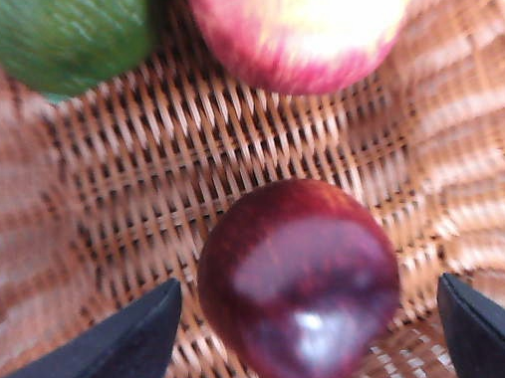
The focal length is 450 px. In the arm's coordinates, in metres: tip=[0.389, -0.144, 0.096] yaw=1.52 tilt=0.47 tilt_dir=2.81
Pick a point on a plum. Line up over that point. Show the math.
Plum: pixel (299, 283)
Spot straight below the gripper: (315, 288)
Error right in the picture ≈ -0.005 m
Error up in the picture ≈ 0.002 m
Picture right, in the arm's axes = (cos(yaw), sin(yaw)) = (cos(1.52), sin(1.52)) = (0.051, 0.999)
Picture up, in the arm's axes = (-sin(yaw), cos(yaw)) = (-0.999, 0.051)
Move = error right × picture right + error up × picture up = -0.005 × (0.051, 0.999) + 0.002 × (-0.999, 0.051) = (-0.002, -0.005) m
New position = tip + move = (0.389, -0.144) + (-0.002, -0.005) = (0.387, -0.149) m
Length of the move = √((-0.002)² + (-0.005)²) = 0.005 m
Lined up to begin with (within 0.02 m)? 0.005 < 0.02, so yes
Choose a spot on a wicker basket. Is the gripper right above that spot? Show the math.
Wicker basket: pixel (463, 131)
Spot straight below the gripper: (315, 288)
Error right in the picture ≈ 0.059 m
Error up in the picture ≈ 0.050 m
Picture right, in the arm's axes = (cos(yaw), sin(yaw)) = (cos(1.52), sin(1.52)) = (0.051, 0.999)
Picture up, in the arm's axes = (-sin(yaw), cos(yaw)) = (-0.999, 0.051)
Move = error right × picture right + error up × picture up = 0.059 × (0.051, 0.999) + 0.050 × (-0.999, 0.051) = (-0.047, 0.061) m
New position = tip + move = (0.389, -0.144) + (-0.047, 0.061) = (0.342, -0.083) m
Length of the move = √((-0.047)² + 0.061²) = 0.077 m
Lined up (within 0.02 m)? 0.077 ≥ 0.02, so no
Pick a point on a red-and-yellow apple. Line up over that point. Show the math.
Red-and-yellow apple: pixel (299, 6)
Spot straight below the gripper: (315, 288)
Error right in the picture ≈ -0.006 m
Error up in the picture ≈ 0.075 m
Picture right, in the arm's axes = (cos(yaw), sin(yaw)) = (cos(1.52), sin(1.52)) = (0.051, 0.999)
Picture up, in the arm's axes = (-sin(yaw), cos(yaw)) = (-0.999, 0.051)
Move = error right × picture right + error up × picture up = -0.006 × (0.051, 0.999) + 0.075 × (-0.999, 0.051) = (-0.075, -0.002) m
New position = tip + move = (0.389, -0.144) + (-0.075, -0.002) = (0.314, -0.146) m
Length of the move = √((-0.075)² + (-0.002)²) = 0.075 m
Lined up to begin with (within 0.02 m)? 0.075 ≥ 0.02, so no
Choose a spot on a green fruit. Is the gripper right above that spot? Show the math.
Green fruit: pixel (66, 11)
Spot straight below the gripper: (315, 288)
Error right in the picture ≈ -0.069 m
Error up in the picture ≈ 0.078 m
Picture right, in the arm's axes = (cos(yaw), sin(yaw)) = (cos(1.52), sin(1.52)) = (0.051, 0.999)
Picture up, in the arm's axes = (-sin(yaw), cos(yaw)) = (-0.999, 0.051)
Move = error right × picture right + error up × picture up = -0.069 × (0.051, 0.999) + 0.078 × (-0.999, 0.051) = (-0.081, -0.065) m
New position = tip + move = (0.389, -0.144) + (-0.081, -0.065) = (0.308, -0.209) m
Length of the move = √((-0.081)² + (-0.065)²) = 0.104 m
Lined up (within 0.02 m)? 0.104 ≥ 0.02, so no
